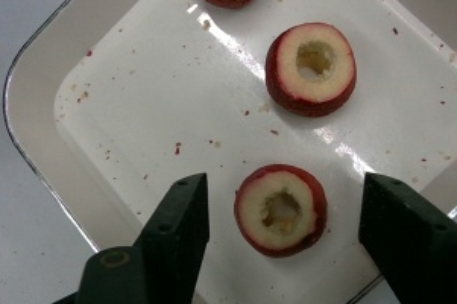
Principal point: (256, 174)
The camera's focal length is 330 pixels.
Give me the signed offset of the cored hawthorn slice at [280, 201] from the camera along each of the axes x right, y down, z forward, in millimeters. (8, 9, 107)
